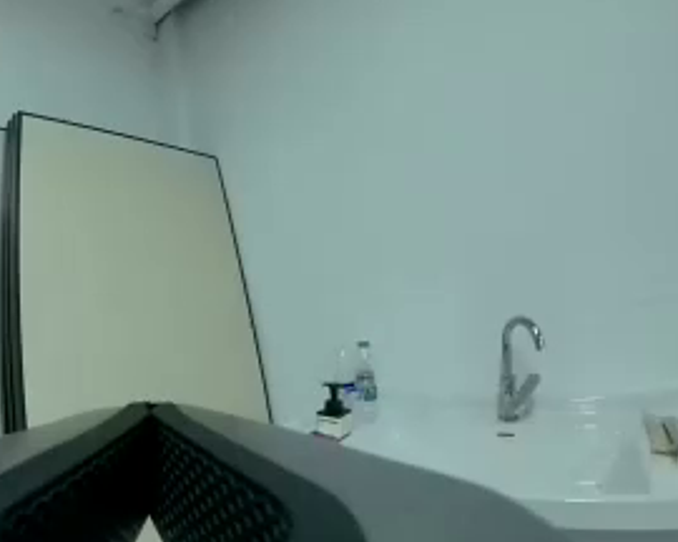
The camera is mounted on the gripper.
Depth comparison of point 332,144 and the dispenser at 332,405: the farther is point 332,144.
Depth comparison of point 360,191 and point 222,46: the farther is point 222,46.
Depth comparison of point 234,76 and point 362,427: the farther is point 234,76.
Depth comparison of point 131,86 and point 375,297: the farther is point 131,86.
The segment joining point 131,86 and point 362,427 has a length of 1.8 metres.
